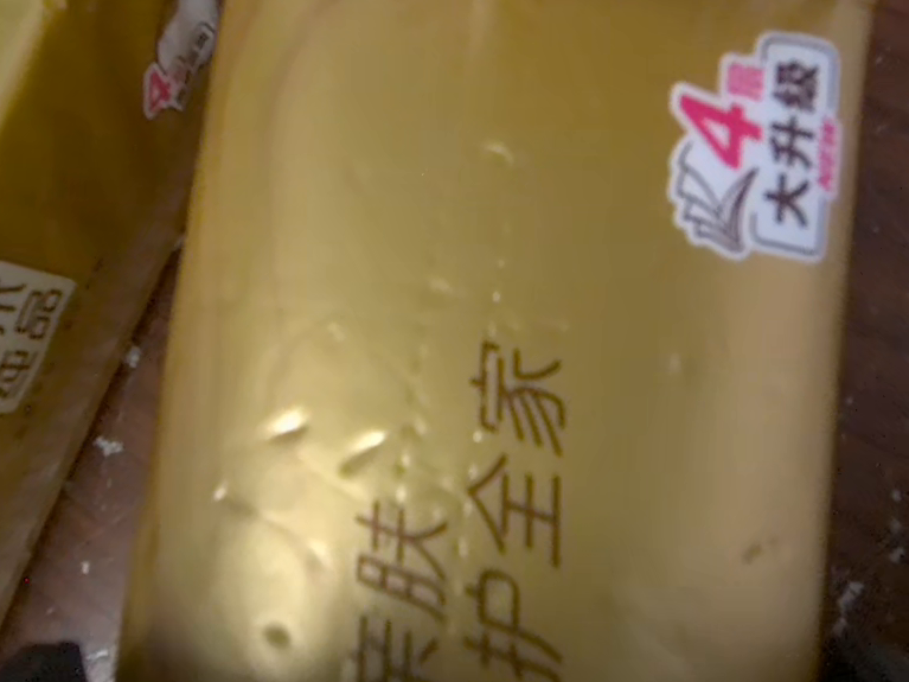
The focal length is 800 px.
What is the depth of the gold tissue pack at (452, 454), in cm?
8.8
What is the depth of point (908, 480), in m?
0.152
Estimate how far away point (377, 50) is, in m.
0.097
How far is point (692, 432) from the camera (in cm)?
8.6
